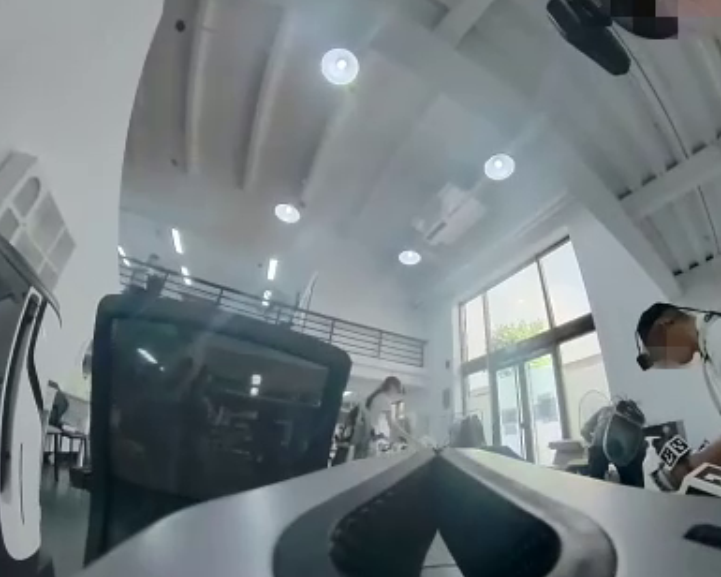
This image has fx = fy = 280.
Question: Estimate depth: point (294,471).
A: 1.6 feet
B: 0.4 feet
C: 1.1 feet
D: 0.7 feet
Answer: A

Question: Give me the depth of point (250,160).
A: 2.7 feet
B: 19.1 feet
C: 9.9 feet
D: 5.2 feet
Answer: B

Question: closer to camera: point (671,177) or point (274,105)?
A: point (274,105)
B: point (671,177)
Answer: B

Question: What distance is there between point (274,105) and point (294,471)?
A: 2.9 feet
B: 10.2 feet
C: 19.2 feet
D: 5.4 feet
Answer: C

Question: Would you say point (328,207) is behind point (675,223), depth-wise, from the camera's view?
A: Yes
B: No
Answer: A

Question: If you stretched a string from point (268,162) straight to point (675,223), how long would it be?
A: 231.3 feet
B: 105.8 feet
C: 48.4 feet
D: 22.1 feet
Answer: D

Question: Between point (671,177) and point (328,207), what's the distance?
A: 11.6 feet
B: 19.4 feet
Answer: B

